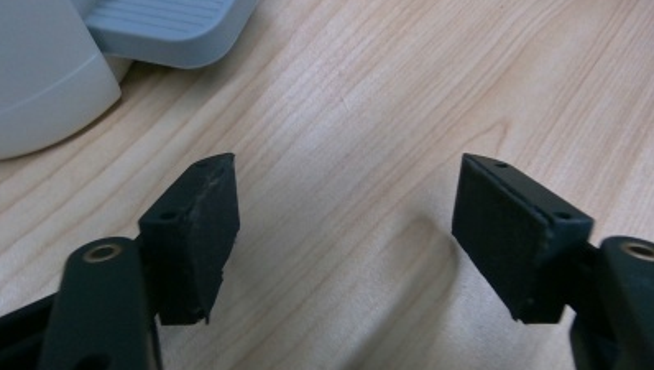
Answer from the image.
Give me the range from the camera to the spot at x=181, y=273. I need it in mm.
68 mm
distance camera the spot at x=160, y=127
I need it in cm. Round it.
12 cm
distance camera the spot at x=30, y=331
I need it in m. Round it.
0.06 m
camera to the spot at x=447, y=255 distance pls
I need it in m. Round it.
0.11 m
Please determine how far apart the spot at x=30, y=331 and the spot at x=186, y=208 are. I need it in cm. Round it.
3 cm
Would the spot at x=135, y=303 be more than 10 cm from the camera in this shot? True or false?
False
